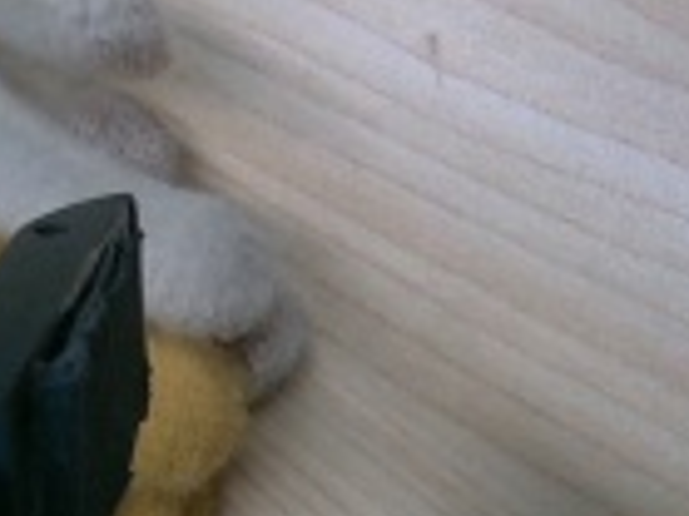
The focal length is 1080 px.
- Checking: how far is the spot at (314, 463) from my camera right now? A rough figure will do. Tell me briefly.
- Roughly 6 in from the viewpoint.
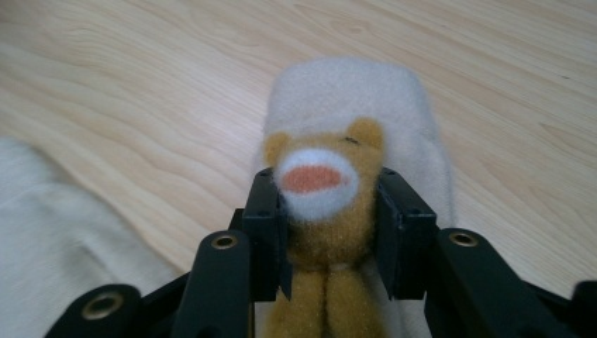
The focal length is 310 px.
- Checking: how far is the spot at (348, 293) from my camera right now? A rough figure will do. Tell me briefly.
- Roughly 3 in from the viewpoint.
